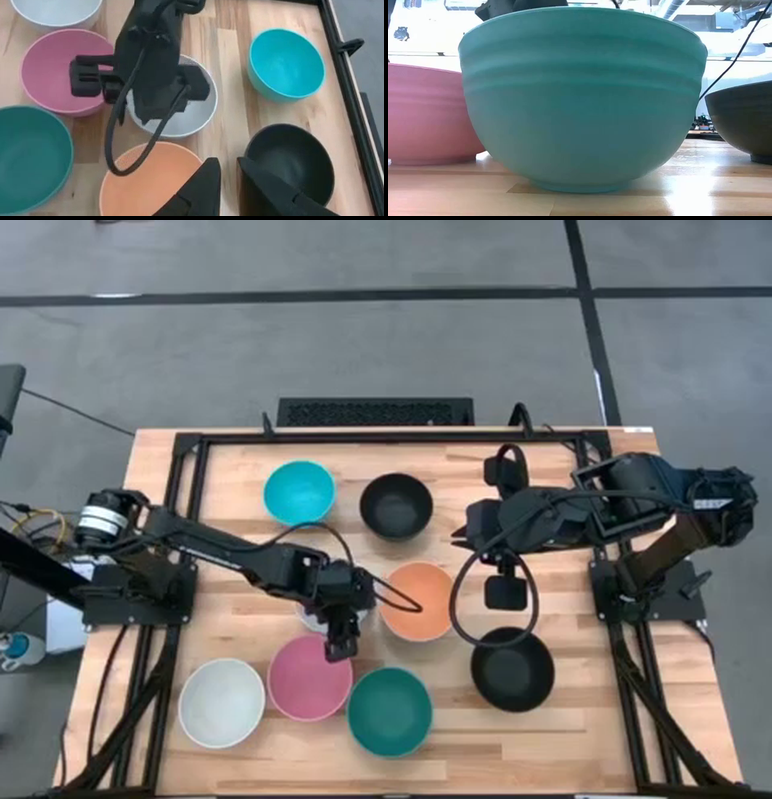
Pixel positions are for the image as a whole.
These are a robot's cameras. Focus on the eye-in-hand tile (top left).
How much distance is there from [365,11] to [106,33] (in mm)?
2247

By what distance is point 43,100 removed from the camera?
442 mm

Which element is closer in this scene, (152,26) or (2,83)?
(152,26)

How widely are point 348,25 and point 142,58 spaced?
7.259 ft

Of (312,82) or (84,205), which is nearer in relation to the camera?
(84,205)

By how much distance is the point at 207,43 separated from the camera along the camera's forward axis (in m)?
0.612

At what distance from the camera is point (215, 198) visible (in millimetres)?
72

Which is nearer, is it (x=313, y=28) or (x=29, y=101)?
(x=29, y=101)

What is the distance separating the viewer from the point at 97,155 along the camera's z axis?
470mm

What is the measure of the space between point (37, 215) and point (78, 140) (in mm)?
124

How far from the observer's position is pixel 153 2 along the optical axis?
0.848 ft

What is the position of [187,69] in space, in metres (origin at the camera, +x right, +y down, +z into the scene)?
(-0.007, -0.054, 0.413)

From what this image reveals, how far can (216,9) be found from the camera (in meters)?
0.658

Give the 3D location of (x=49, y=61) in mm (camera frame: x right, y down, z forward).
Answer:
(-232, -75, 476)

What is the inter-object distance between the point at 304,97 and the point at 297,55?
11.5 cm

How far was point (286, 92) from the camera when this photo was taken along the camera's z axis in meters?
0.570

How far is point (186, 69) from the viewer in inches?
16.19

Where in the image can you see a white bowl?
(200,104)
